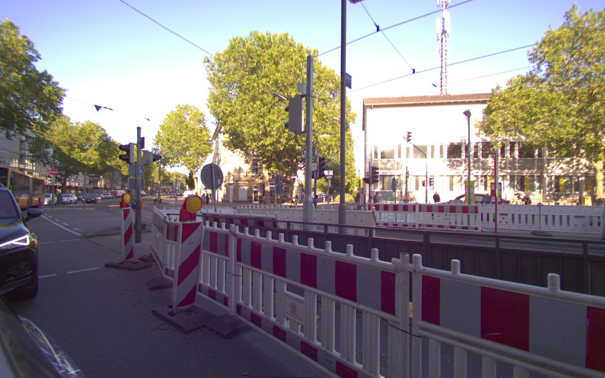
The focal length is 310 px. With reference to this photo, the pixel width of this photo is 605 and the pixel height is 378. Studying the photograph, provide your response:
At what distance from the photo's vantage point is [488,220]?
12.2m

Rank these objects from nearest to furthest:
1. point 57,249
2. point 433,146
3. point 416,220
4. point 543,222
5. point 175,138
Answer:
point 57,249
point 543,222
point 416,220
point 433,146
point 175,138

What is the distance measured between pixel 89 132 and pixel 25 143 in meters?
13.0

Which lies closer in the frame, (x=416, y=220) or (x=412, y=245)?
(x=412, y=245)

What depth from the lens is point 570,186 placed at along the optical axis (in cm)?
3464

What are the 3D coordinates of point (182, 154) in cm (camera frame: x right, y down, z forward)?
(-2224, -638, 6093)

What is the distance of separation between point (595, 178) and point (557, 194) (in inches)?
138

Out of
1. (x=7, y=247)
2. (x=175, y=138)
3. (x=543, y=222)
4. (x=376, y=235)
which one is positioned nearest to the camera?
(x=7, y=247)

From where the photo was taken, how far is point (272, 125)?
1405 inches

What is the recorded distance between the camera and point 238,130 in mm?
36249

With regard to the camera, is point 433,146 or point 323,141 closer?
point 433,146

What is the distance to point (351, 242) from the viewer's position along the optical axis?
9999mm

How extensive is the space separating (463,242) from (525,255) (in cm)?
284

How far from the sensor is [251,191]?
53488 millimetres

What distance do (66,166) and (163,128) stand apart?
19851 mm

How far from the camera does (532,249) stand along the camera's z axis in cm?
867

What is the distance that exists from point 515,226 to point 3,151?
76.6 meters

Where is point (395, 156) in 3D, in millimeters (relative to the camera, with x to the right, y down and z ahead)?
(11696, -3715, 37637)

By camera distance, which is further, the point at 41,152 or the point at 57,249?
the point at 41,152

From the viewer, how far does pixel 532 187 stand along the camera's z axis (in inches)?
1390

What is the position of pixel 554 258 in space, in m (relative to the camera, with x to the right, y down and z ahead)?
(6.14, 1.65, 7.53)

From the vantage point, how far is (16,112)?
109 feet

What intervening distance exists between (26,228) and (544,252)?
438 inches
